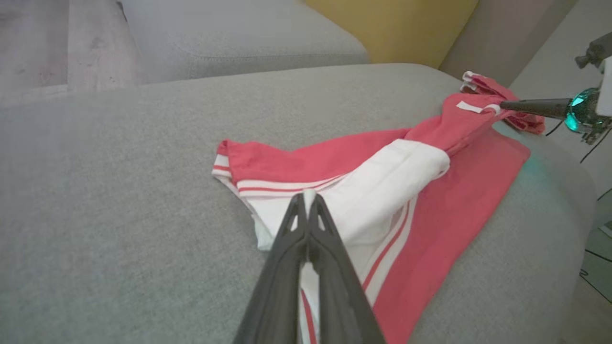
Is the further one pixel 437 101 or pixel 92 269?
pixel 437 101

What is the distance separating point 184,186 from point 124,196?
41 millimetres

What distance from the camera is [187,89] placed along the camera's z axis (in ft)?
0.93

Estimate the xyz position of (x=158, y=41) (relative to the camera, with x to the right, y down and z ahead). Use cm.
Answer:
(-32.9, -31.7, 51.1)

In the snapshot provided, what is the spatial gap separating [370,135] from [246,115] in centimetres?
13.9

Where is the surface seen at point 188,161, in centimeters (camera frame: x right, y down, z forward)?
(-10.2, -1.8, 20.1)

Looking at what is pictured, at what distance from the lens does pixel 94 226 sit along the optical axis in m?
0.15

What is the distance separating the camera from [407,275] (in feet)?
0.57

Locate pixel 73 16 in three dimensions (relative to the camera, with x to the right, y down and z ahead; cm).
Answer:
(-123.8, -88.7, 115.8)

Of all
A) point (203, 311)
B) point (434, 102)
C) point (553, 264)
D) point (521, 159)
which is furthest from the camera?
point (434, 102)

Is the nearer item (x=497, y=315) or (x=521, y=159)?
(x=497, y=315)

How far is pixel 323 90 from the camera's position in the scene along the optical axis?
1.125ft

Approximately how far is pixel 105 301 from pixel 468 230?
28.4cm

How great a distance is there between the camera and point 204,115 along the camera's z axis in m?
0.25

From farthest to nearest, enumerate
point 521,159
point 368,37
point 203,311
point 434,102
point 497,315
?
point 368,37, point 434,102, point 521,159, point 497,315, point 203,311

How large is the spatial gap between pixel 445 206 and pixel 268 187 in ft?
0.58

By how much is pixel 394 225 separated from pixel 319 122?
0.492ft

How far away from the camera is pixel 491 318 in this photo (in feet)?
0.58

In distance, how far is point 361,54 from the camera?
66.6 cm

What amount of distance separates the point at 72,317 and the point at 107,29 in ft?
5.20

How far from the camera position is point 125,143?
20.4 cm

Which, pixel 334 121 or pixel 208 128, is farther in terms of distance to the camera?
pixel 334 121

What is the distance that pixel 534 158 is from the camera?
1.169 ft
